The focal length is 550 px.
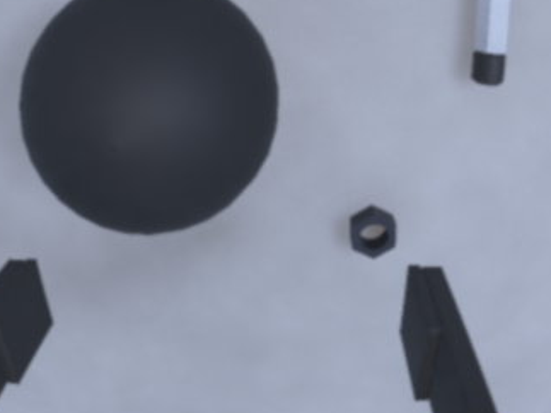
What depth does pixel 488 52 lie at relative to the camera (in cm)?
12.8

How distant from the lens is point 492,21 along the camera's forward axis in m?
0.125

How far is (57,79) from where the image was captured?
0.090 m

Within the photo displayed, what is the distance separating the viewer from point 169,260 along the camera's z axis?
6.61 inches

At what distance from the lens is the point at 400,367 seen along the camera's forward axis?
186 mm

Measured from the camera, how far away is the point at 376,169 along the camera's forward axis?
0.501 feet

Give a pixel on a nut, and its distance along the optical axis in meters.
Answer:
(374, 243), 0.160 meters

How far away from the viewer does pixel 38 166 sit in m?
0.101

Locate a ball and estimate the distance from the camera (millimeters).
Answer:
(149,103), 89 millimeters

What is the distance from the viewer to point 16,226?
16.4cm
